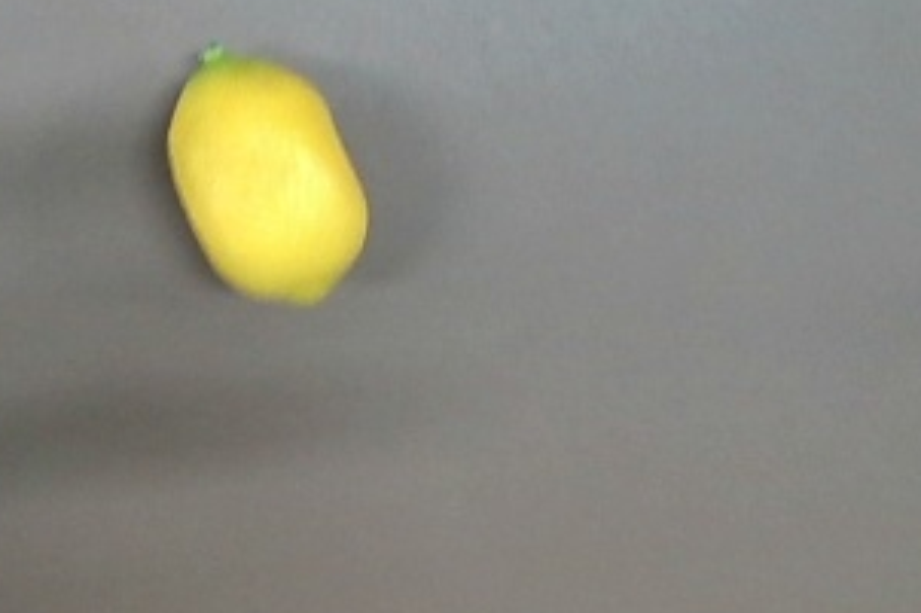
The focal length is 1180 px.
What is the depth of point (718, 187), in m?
0.447
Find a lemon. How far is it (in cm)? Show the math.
Location: (260, 163)
Opposite edges: (210, 51), (316, 301)
Size in the image = √((316 - 210)² + (301 - 51)²) = 272 px
Actual size ≈ 9.6 cm
Depth = focal length · actual size / size in the image = 1180 · 9.6 / 272 = 41.6 cm
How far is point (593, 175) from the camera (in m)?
0.445
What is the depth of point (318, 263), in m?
0.408
